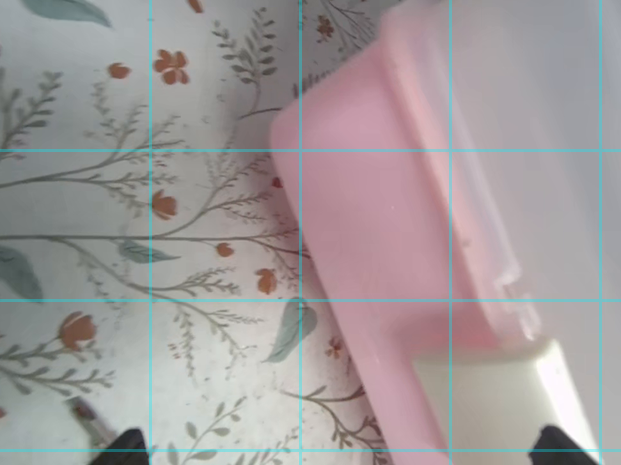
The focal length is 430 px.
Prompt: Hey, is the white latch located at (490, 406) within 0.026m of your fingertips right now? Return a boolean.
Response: false

